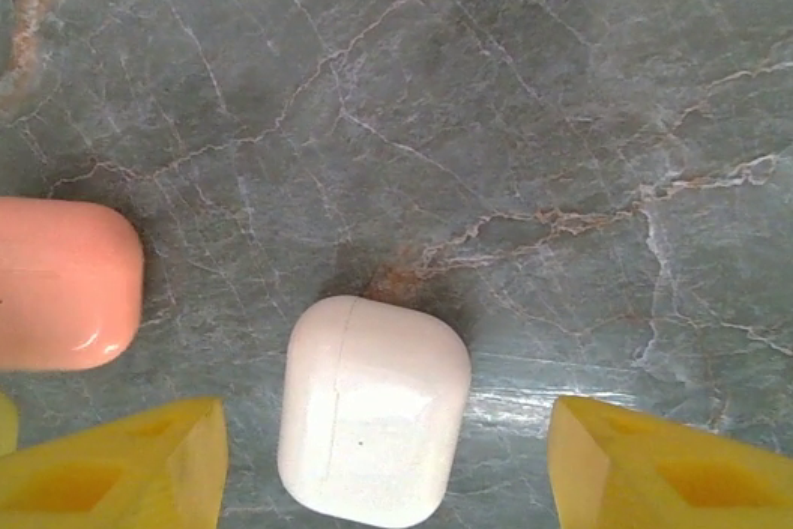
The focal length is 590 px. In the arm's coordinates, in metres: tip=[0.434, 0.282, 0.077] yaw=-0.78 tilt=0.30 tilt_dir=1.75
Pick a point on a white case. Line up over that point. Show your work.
White case: pixel (376, 373)
Going straight down, the gripper lands at: (441, 284)
Offset right in the image ~ -0.012 m
Offset up in the image ~ -0.015 m
Image right, in the arm's axes = (cos(yaw), sin(yaw)) = (cos(-0.78), sin(-0.78)) = (0.711, -0.703)
Image up, in the arm's axes = (-sin(yaw), cos(yaw)) = (0.703, 0.711)
Move = offset right * image right + offset up * image up = -0.012 * (0.711, -0.703) + (-0.015) * (0.703, 0.711) = (-0.019, -0.002) m
Goal = tip + move = (0.434, 0.282) + (-0.019, -0.002) = (0.415, 0.280) m
Distance to move = sqrt((-0.019)**2 + (-0.002)**2) = 0.019 m
Lined up before the move (within 0.02 m)? 0.019 < 0.02, so yes
